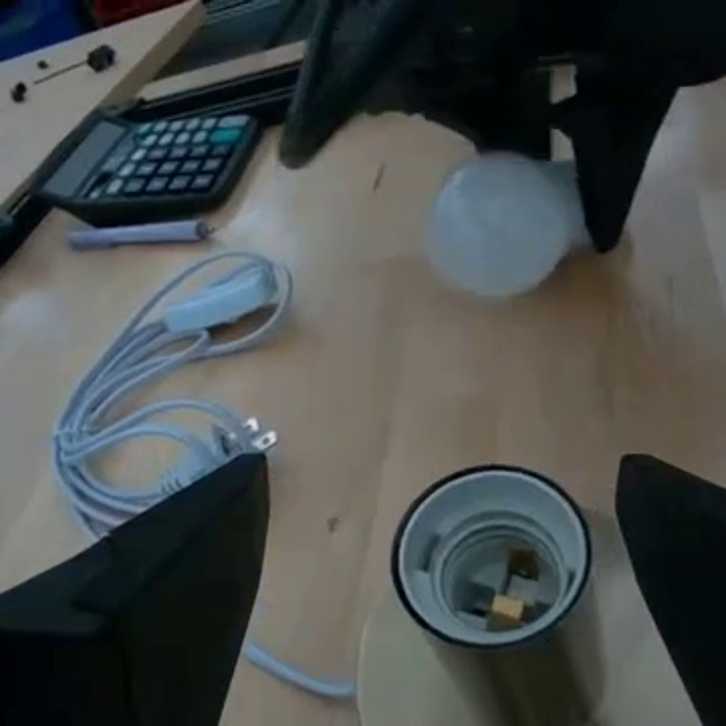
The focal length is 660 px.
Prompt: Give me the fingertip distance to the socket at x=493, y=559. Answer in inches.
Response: Around 1.2 in.

